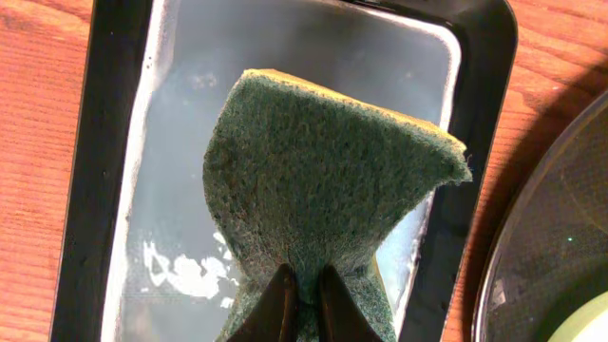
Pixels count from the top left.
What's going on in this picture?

Seen from above, dark gripper fingers pinch a bent green and yellow sponge over a black-rimmed tray on a wooden surface, with part of a round dark object at the right.

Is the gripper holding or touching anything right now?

Yes, its dark fingertips appear to be pinching a sponge with a dark green face.

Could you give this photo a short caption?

Gripper grabbing a sponge over a tray

Checking: how far is the sponge at (323,180) from my camera right now? Reply in plain English.

The z-distance from the camera to the sponge at (323,180) is 8.7cm.

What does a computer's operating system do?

It manages the computer's hardware and lets other programs run on it.

